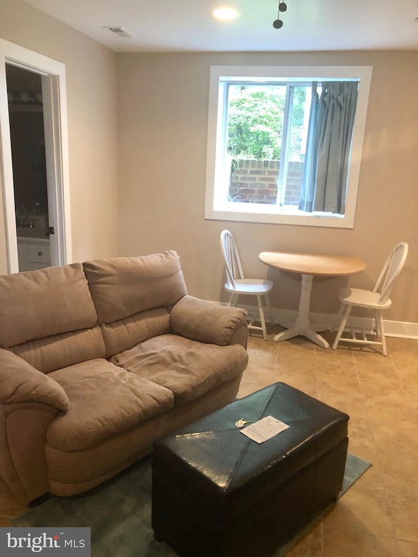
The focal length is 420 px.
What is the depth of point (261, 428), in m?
1.74
